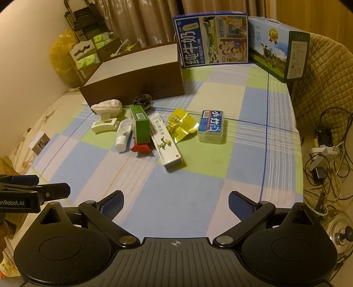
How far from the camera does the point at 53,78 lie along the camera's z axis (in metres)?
1.34

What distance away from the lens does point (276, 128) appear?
0.35m

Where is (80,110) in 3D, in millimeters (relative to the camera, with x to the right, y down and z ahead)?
(-403, -176, 594)

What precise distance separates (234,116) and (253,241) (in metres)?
0.40

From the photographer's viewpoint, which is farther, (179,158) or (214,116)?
(214,116)

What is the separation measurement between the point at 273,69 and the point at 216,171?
46.8 centimetres

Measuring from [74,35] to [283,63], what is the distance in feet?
6.37

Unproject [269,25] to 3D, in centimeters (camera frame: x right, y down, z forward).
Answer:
(31.7, -43.3, 36.7)

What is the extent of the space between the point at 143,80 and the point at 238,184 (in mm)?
383

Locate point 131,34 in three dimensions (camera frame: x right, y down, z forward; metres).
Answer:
(-0.536, -1.417, 1.564)

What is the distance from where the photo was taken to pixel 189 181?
0.32m

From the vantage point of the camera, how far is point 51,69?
1265mm

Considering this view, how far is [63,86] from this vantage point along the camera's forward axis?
151.6cm

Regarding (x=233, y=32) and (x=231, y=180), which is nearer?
(x=231, y=180)

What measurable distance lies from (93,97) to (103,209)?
0.52 metres

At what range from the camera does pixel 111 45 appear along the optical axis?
1211 mm

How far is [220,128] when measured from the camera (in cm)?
34.7

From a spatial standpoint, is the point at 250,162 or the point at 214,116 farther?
the point at 214,116

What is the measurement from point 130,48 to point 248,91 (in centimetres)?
112.5

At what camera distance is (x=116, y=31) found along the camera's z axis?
1597 millimetres

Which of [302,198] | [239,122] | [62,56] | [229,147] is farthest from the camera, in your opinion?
[62,56]

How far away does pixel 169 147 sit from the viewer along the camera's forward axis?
33.7 centimetres

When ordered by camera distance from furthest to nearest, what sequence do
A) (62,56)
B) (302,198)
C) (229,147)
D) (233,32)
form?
1. (62,56)
2. (233,32)
3. (229,147)
4. (302,198)
